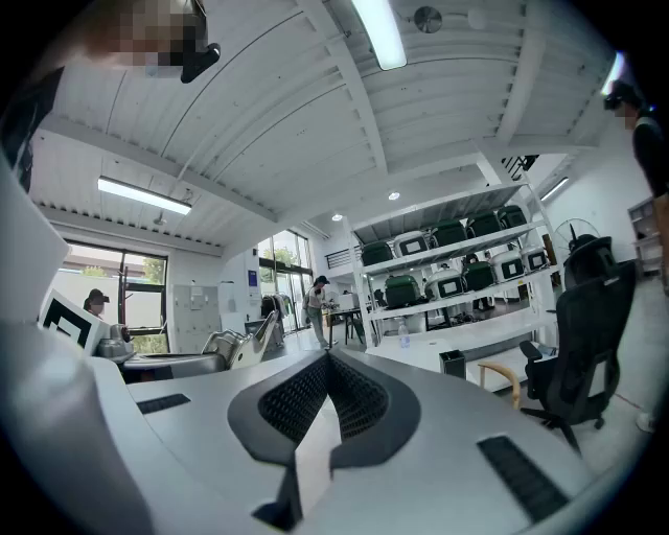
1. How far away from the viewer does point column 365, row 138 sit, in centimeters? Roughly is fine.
148 centimeters
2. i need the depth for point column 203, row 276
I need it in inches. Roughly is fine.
111 inches
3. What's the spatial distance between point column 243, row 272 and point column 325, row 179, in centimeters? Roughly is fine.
306 centimeters
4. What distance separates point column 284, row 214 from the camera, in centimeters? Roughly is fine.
253 centimeters
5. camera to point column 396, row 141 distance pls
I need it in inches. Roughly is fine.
61 inches
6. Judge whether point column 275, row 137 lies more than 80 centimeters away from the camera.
yes
